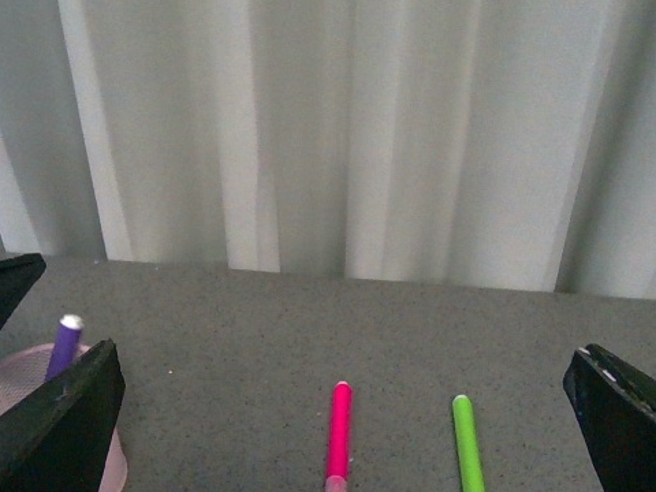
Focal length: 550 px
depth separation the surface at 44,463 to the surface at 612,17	40cm.
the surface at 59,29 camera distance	55cm.
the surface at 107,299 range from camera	59cm.
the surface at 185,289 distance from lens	61cm.
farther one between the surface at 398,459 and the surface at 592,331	The surface at 592,331.
